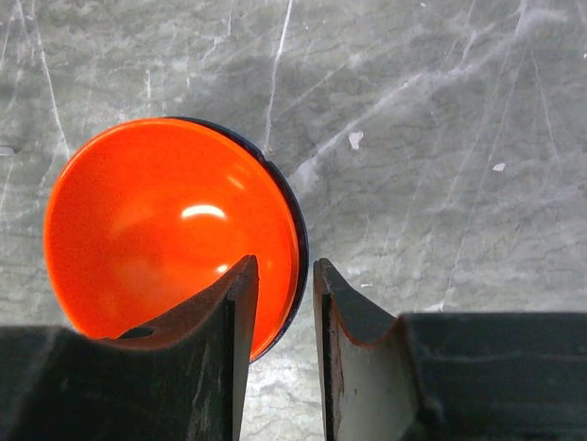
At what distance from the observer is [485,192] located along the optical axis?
0.640 ft

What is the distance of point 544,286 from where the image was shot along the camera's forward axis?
0.195m

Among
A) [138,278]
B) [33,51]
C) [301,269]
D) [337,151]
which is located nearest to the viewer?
[301,269]

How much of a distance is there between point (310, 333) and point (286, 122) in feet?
0.403

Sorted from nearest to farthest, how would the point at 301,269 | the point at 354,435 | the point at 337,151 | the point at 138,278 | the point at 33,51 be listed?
1. the point at 354,435
2. the point at 301,269
3. the point at 138,278
4. the point at 337,151
5. the point at 33,51

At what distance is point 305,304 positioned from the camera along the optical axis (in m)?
0.218

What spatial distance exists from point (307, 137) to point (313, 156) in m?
0.011

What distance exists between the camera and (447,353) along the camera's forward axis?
0.108 feet

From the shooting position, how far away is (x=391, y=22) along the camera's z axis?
0.193m

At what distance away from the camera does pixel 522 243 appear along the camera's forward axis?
0.195 meters

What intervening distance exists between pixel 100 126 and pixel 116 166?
8.5 cm

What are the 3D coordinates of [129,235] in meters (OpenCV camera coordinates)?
(-0.079, 0.007, 0.180)

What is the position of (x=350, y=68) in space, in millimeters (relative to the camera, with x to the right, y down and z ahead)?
(31, -82, 199)

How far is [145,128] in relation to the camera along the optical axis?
147 mm

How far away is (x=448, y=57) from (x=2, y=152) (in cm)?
27.4

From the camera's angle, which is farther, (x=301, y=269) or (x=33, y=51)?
(x=33, y=51)

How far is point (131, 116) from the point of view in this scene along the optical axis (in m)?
0.223

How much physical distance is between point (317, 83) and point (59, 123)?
6.38 inches

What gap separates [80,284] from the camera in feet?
0.553

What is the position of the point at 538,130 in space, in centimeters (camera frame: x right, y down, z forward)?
(12.6, -4.7, 18.8)

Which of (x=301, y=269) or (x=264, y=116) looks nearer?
(x=301, y=269)

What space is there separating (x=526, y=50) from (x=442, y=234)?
102 millimetres
